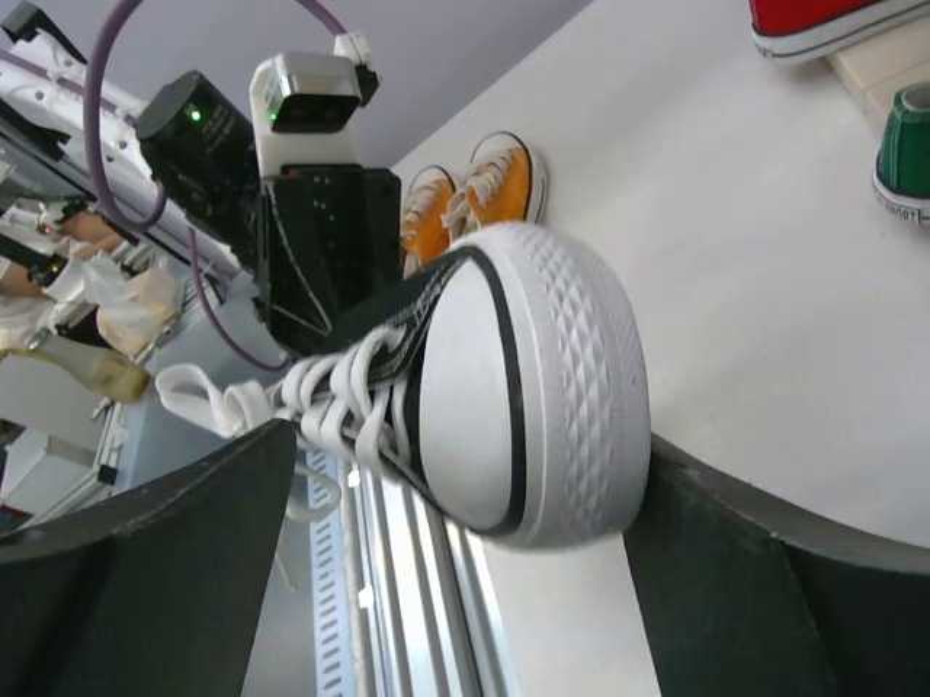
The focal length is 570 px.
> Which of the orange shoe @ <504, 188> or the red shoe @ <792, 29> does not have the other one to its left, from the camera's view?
the orange shoe
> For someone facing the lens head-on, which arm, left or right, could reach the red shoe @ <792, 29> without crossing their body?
left
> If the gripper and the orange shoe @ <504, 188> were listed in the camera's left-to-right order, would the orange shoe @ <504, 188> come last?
yes
